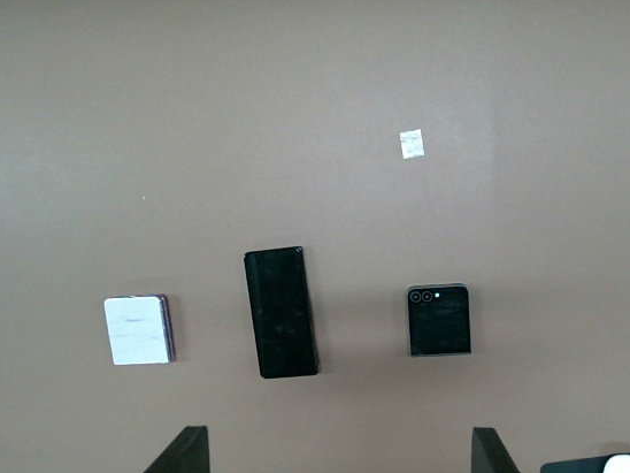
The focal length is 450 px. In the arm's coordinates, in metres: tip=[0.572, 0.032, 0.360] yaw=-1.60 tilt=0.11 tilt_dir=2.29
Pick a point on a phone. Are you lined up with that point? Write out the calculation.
Phone: at (275, 271)
Spot straight below the gripper: (384, 272)
Error right in the image ≈ -0.129 m
Error up in the image ≈ 0.004 m
Image right, in the arm's axes = (cos(yaw), sin(yaw)) = (cos(-1.60), sin(-1.60)) = (-0.029, -1.000)
Image up, in the arm's axes = (-sin(yaw), cos(yaw)) = (1.000, -0.029)
Move = error right × image right + error up × image up = -0.129 × (-0.029, -1.000) + 0.004 × (1.000, -0.029) = (0.008, 0.129) m
New position = tip + move = (0.572, 0.032) + (0.008, 0.129) = (0.580, 0.161) m
Distance to move = √(0.008² + 0.129²) = 0.129 m
Lined up (within 0.02 m)? 0.129 ≥ 0.02, so no
